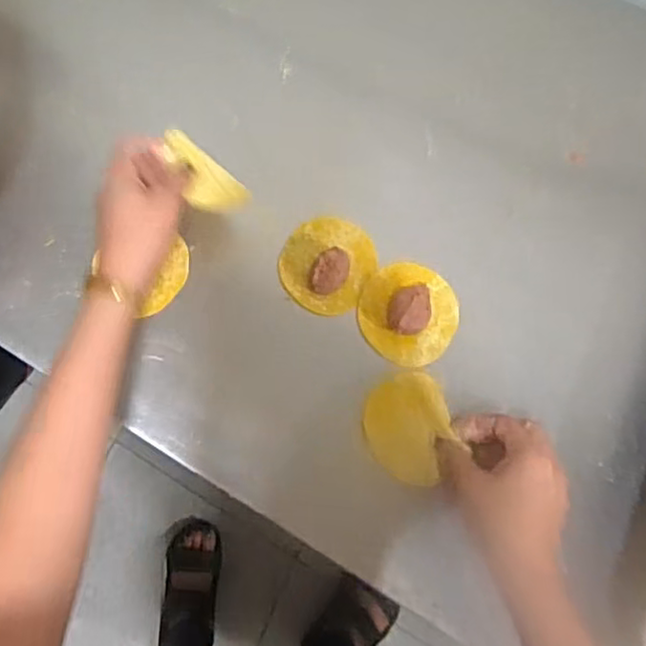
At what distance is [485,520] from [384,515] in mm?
82

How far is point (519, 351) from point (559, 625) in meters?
0.21

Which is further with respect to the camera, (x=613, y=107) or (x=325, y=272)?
(x=613, y=107)

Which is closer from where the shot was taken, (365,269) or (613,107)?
(365,269)

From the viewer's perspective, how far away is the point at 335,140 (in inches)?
23.25

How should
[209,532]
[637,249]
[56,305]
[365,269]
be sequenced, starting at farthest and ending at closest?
[209,532], [637,249], [365,269], [56,305]

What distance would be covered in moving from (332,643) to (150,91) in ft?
3.18

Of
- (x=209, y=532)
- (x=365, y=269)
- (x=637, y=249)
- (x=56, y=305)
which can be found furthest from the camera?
(x=209, y=532)

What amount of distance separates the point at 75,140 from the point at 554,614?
48.2 centimetres

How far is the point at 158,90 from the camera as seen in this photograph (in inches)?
21.94

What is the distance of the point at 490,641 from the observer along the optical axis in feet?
1.79

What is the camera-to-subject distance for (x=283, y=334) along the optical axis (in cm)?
54.9

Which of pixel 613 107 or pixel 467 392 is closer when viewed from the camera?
pixel 467 392

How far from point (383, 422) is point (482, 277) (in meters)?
0.16

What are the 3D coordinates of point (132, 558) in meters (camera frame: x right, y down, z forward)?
(-0.363, 0.422, 1.232)

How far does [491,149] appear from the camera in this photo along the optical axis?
0.62 metres

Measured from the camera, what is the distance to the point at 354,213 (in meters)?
0.59

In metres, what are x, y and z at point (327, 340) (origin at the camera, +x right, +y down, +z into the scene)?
(-0.002, 0.010, 0.556)

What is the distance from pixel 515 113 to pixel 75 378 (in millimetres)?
477

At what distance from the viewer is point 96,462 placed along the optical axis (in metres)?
0.38

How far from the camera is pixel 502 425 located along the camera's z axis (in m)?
0.53

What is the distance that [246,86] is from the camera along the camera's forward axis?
22.78 inches

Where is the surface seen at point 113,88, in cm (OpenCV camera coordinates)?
(-19.7, -22.1, 54.6)
